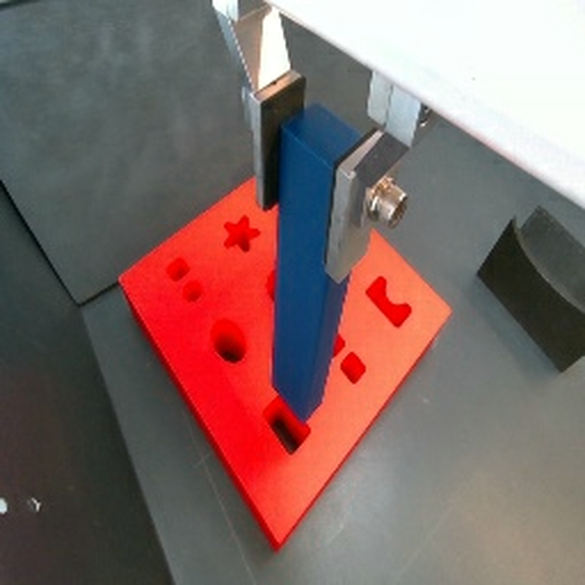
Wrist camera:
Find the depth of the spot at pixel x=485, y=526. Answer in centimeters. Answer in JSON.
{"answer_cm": 31.5}

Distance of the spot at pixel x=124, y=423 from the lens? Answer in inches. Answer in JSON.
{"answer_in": 13.0}

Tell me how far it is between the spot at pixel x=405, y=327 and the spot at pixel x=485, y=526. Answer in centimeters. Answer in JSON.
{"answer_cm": 14.8}

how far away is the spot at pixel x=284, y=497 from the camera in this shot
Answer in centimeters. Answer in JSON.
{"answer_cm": 26.8}

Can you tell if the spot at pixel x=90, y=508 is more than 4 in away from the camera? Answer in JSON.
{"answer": true}

